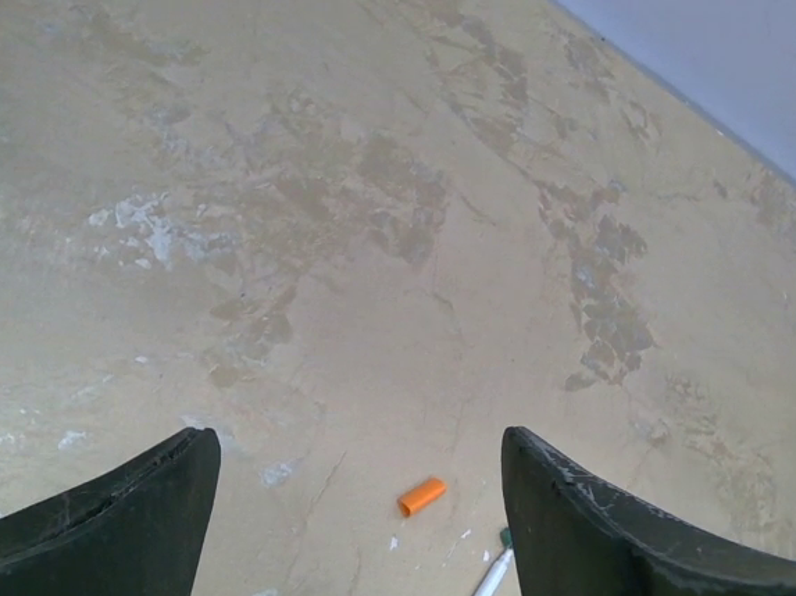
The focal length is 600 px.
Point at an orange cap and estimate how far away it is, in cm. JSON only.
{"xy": [411, 503], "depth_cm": 36.9}
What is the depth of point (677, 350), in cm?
52.8
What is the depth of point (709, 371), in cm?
54.5
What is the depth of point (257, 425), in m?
0.34
